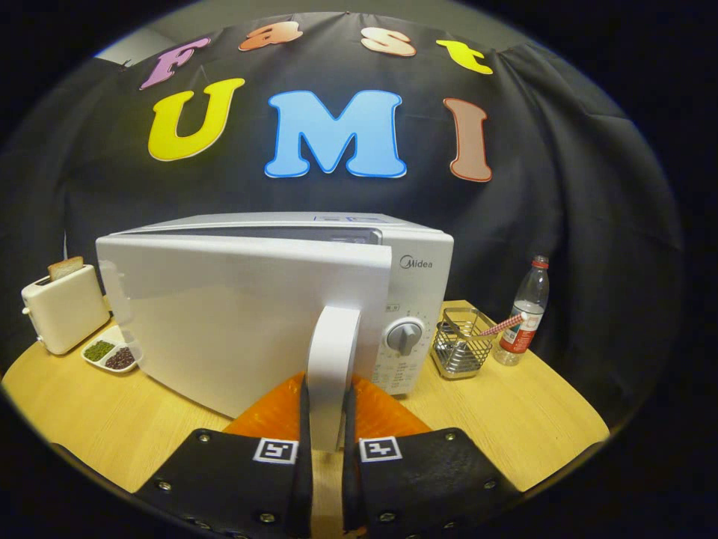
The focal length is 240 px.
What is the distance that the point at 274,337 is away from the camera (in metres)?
0.136

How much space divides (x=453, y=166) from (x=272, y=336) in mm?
633

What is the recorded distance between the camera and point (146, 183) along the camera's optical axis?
0.454 metres

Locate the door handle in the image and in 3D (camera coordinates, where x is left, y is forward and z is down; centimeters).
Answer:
[333, 360], at (1.1, 10.9, 4.9)

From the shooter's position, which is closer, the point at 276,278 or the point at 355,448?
the point at 355,448

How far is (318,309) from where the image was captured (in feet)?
0.422

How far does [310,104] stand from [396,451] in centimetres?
71.1

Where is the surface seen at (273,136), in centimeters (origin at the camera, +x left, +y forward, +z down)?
(20.0, 50.0, -38.5)

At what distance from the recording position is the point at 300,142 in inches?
20.24

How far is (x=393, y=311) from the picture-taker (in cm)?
22.2

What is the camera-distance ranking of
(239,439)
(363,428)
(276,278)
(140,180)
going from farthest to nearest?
(140,180) → (276,278) → (363,428) → (239,439)

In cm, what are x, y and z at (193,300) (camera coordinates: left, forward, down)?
(11.0, 13.6, 2.3)

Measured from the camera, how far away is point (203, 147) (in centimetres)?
47.2

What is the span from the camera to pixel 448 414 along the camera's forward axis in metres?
0.248

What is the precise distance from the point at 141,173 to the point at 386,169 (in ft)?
2.268

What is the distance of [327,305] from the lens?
12.8cm

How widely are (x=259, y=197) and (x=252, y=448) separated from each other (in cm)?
59.4

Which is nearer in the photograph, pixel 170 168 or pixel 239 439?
pixel 239 439

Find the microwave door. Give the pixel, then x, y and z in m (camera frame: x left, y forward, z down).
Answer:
[232,314], at (0.077, 0.134, 0.031)
